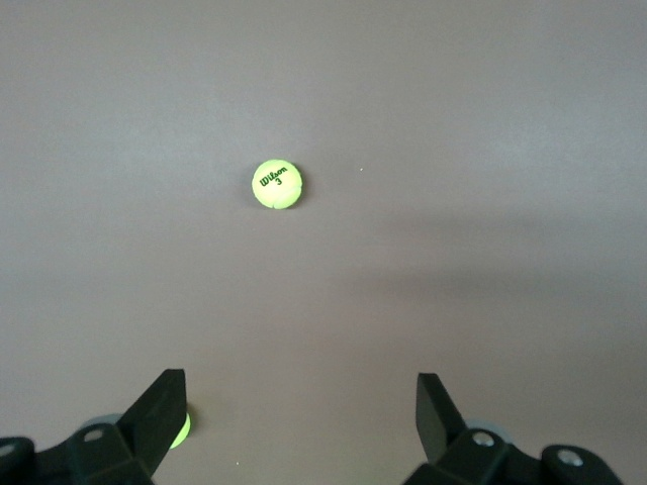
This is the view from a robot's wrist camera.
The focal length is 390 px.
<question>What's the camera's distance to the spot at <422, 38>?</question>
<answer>548 millimeters.</answer>
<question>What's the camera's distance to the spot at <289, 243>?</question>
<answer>600 millimeters.</answer>
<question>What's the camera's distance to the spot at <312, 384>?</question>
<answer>638 millimeters.</answer>
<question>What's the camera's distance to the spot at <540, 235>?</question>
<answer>592 millimeters.</answer>
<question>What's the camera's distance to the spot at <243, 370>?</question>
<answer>636 millimeters.</answer>
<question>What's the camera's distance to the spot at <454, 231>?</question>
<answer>593 millimeters.</answer>
